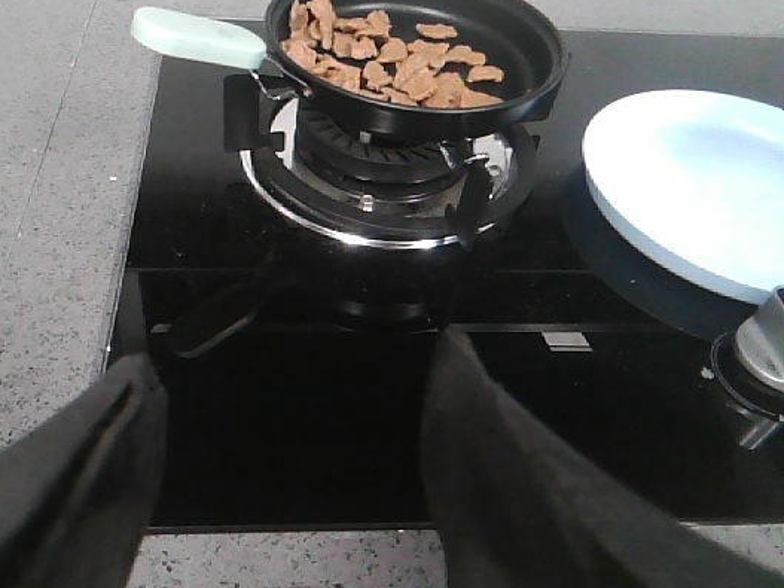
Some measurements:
> The pale green handle, length end to end? I need it in centimetres. Tell me briefly.
around 6.2cm
> What distance is the frying pan at <494, 21> from the camera at? I need it in centimetres. Tell me briefly.
About 44.5cm from the camera.
> Camera distance of the pale green handle? I need it in centimetres. Tell me briefly.
Approximately 32.0cm.
